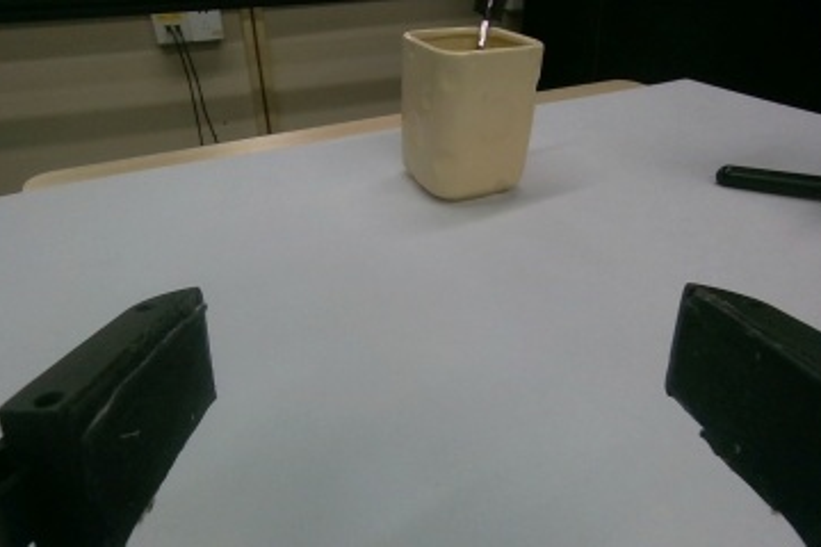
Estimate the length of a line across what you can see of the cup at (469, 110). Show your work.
Real size: about 9.5 cm
Edges: (402, 110), (532, 110)
Apparent size = 532 - 402 = 130 px
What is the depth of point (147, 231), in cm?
34.8
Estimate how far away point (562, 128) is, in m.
0.511
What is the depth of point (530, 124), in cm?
36.1
